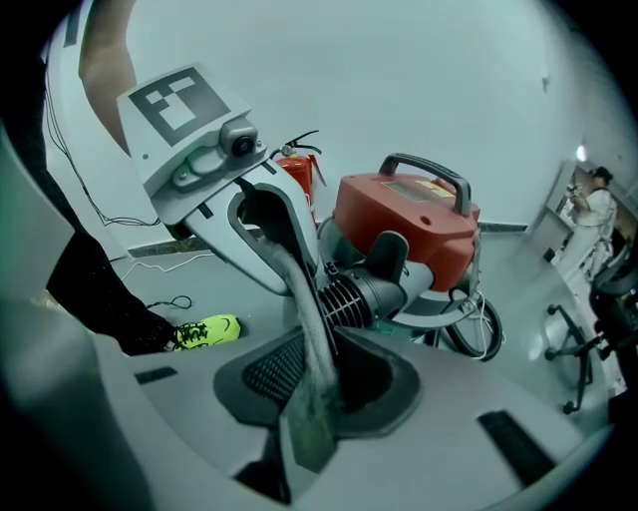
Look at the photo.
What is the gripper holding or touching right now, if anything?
Nothing clearly visible.
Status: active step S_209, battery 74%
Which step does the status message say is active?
The active step is S_209.
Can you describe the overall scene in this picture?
A fisheye view shows a room with pale walls and a smooth floor, with grey and black gripper-like equipment in the foreground. Behind it are a red machine with a black handle and a red fire extinguisher by the wall. Someone stands close by on the left, and another person in light clothing is in the background on the right.
What is the depth value of the spot located at (357, 295)?
About 12.3 cm
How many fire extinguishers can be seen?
There is one fire extinguisher in view.
